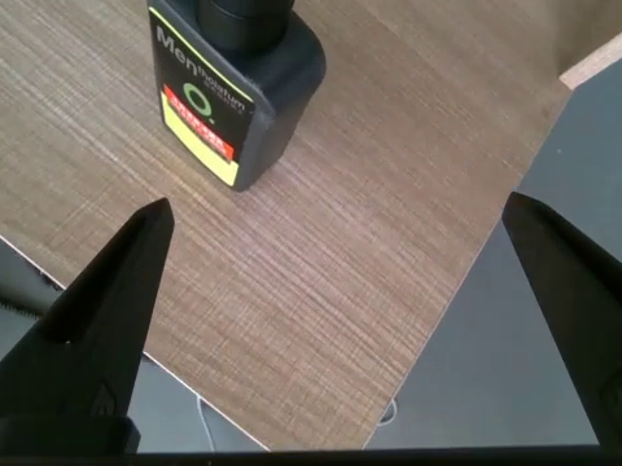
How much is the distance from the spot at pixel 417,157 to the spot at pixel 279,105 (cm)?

about 13.5 centimetres

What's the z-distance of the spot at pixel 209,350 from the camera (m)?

about 0.215 metres

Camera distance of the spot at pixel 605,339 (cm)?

about 8.7 centimetres

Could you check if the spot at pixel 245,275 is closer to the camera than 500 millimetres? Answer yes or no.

yes

